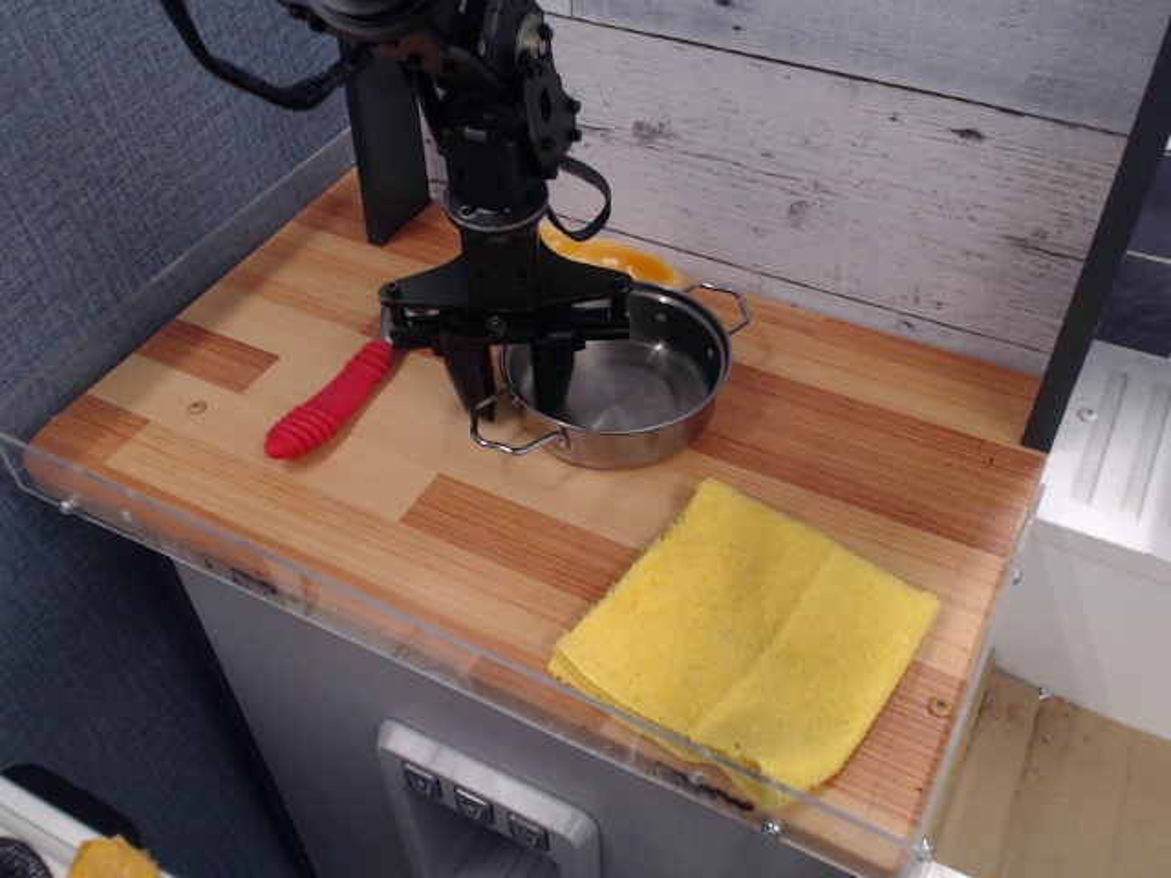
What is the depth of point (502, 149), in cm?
38.6
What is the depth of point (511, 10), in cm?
33.8
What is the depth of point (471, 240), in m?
0.419
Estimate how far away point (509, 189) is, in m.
0.399
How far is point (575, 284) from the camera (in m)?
0.450
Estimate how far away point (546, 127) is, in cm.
38.6
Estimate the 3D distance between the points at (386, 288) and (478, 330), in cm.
4.1
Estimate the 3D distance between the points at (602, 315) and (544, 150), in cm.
9.2
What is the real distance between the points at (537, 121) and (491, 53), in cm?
4.6
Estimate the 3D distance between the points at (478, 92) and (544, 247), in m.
0.082
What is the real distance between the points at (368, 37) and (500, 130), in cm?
9.6
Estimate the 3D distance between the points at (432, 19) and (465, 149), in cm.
10.3
